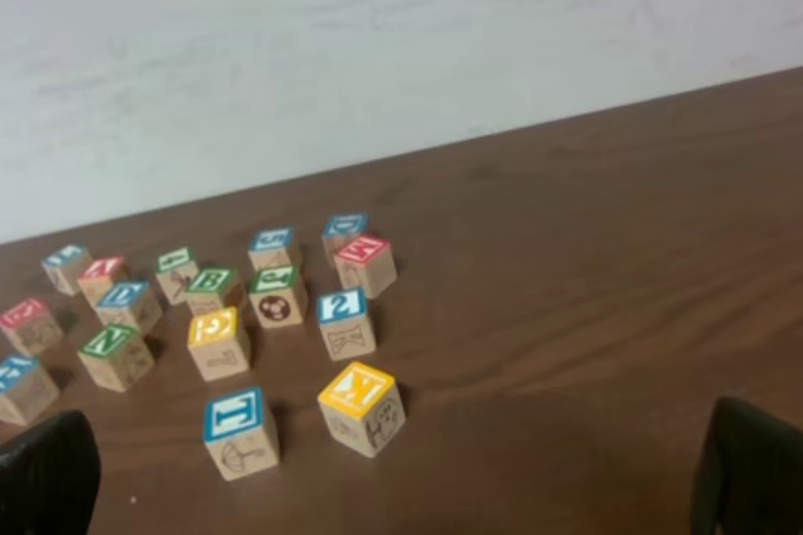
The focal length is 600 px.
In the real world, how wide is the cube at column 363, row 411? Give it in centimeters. 4.1 centimetres
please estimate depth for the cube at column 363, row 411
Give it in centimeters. 28.8 centimetres
